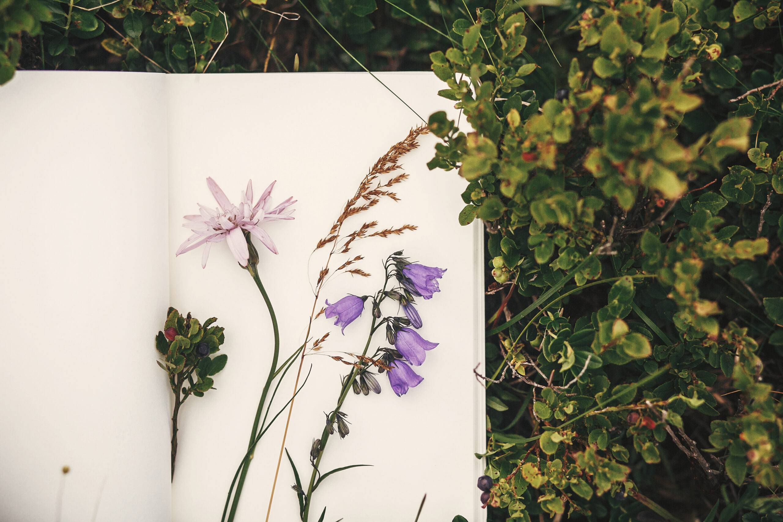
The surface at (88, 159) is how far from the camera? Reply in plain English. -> About 242 mm.
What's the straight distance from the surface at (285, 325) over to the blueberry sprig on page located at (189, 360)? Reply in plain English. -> Best guess: 48 mm.
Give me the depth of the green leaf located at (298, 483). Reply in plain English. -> I'd say 259 mm.
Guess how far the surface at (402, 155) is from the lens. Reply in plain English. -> Estimated at 267 mm.
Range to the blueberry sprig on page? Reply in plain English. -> Approximately 257 mm.
